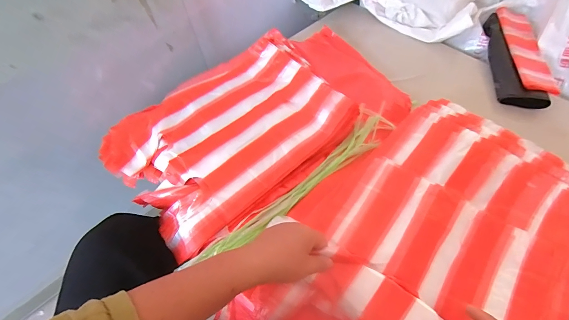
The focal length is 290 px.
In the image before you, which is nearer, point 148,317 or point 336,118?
point 148,317

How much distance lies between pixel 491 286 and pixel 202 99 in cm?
60.8

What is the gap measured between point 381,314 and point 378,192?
7.10 inches

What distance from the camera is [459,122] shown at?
0.517 meters

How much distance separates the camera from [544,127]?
64.9cm

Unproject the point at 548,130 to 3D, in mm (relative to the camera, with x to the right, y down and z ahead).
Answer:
(596, -68, 645)

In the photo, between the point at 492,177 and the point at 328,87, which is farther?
the point at 328,87

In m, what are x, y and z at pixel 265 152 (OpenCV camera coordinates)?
(-0.037, -0.015, 0.546)

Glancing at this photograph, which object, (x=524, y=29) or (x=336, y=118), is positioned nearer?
(x=336, y=118)

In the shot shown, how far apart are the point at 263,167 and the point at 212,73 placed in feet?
0.972

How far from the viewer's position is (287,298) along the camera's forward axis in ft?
1.361

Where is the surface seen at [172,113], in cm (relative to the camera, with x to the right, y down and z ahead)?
(-24.3, -10.1, 62.0)

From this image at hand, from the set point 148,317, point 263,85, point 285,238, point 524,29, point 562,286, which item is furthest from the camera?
point 524,29

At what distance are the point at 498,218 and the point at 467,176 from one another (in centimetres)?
7.7

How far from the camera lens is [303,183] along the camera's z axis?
53.7 centimetres

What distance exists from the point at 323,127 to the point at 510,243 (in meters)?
0.345

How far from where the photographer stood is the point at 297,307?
0.411 meters

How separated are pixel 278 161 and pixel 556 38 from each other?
27.87 inches

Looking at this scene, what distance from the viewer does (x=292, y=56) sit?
65.0 cm

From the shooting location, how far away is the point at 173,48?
0.676m

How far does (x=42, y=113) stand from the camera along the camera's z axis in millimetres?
678

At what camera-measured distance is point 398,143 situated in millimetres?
520

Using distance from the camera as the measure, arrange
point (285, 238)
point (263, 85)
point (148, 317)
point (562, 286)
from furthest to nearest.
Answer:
point (263, 85) > point (562, 286) > point (285, 238) > point (148, 317)
